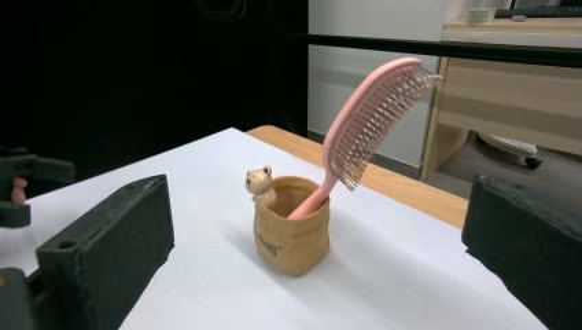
Q: camera to the point at 360,57 distance pls
A: 1520 millimetres.
Q: Can you see whether the cup at 293,238 or the point at 173,143 is farther from the camera?
A: The point at 173,143.
Q: Determine the distance from the cup at 293,238 to the point at 125,169.
A: 385 millimetres.
Q: The point at 450,242 — depth?
A: 336 millimetres.
Q: What depth does the camera see the point at 268,81 at?
A: 1544 millimetres.
Q: How far is the point at 450,242 away from the point at 173,143?
A: 1458 millimetres.
Q: Quick one: depth of the point at 125,169?
A: 522 millimetres.
Q: What distance separates the point at 511,109 from the camera?
A: 1175 millimetres.
